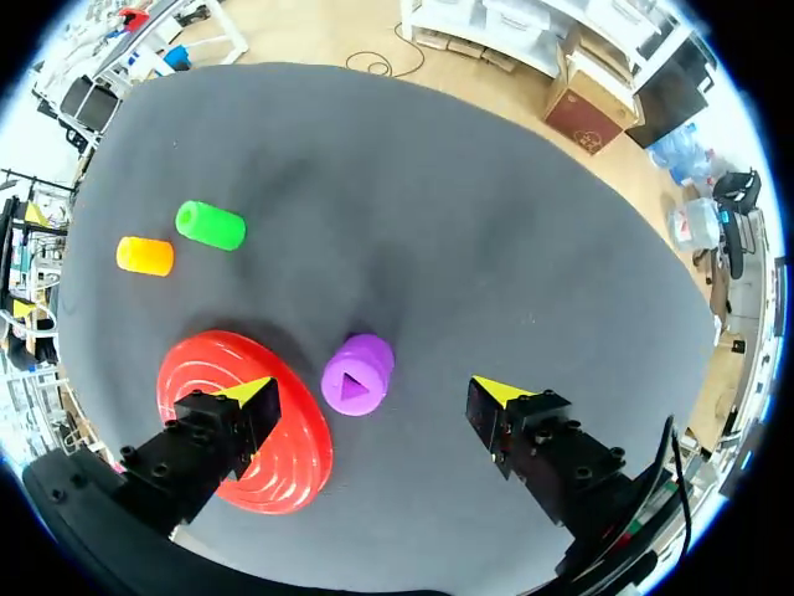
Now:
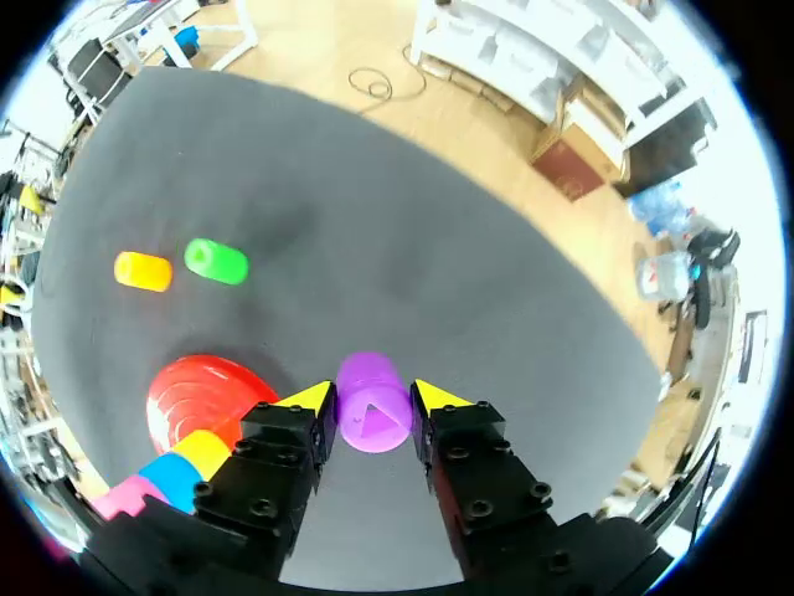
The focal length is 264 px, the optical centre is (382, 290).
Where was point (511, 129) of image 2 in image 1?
[519, 88]
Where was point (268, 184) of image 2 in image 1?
[261, 146]
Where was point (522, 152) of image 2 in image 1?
[534, 109]
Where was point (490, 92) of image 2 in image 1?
[490, 55]
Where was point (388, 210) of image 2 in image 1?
[390, 145]
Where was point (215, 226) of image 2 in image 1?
[212, 198]
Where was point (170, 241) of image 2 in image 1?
[169, 222]
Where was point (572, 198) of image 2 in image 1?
[592, 150]
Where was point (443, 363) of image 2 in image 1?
[479, 308]
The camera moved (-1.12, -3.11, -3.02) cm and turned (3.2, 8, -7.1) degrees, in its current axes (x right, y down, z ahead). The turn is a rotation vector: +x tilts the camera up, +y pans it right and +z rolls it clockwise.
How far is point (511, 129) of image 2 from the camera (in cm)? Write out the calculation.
In image 1: (519, 88)
Lens distortion: too large to triangulate
Estimated depth ≈ 105.8 cm
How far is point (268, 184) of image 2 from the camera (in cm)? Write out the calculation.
In image 1: (261, 146)
Lens distortion: too large to triangulate
Estimated depth ≈ 20.1 cm
